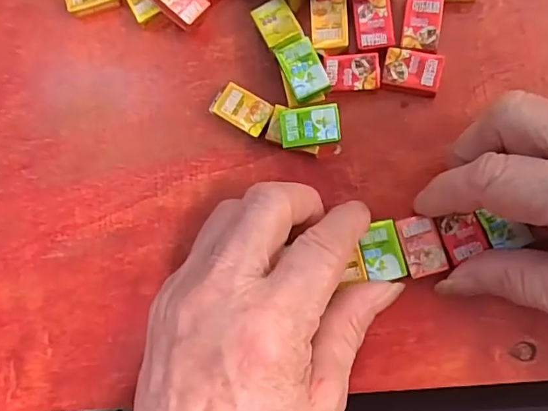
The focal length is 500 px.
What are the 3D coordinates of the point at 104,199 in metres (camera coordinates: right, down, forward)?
(-0.081, -0.003, 0.241)

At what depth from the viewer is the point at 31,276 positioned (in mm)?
244

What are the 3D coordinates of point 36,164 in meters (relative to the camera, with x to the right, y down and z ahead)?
(-0.117, -0.020, 0.249)

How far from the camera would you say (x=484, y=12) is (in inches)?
8.89

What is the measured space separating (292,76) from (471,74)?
8.0cm

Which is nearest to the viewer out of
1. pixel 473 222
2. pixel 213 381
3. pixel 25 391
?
pixel 213 381

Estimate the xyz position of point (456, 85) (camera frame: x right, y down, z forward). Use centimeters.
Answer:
(8.1, -5.3, 22.4)

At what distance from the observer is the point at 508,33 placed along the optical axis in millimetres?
224

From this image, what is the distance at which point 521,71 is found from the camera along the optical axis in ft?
0.727

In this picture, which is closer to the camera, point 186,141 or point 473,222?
point 473,222

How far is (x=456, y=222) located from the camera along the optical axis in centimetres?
21.2

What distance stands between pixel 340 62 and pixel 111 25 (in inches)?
4.57

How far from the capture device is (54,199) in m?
0.246

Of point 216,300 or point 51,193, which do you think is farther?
point 51,193

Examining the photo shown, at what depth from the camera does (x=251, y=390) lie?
0.525 ft

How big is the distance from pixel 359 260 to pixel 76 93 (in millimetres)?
160

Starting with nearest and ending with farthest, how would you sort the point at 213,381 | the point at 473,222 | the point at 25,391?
1. the point at 213,381
2. the point at 473,222
3. the point at 25,391

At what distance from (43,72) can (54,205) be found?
6.8 cm

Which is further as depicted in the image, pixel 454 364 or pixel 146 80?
pixel 146 80

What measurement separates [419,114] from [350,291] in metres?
0.086

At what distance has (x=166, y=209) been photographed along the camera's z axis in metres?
0.238

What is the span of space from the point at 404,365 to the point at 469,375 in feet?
0.088

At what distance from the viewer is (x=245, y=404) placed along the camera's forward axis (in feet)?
0.526
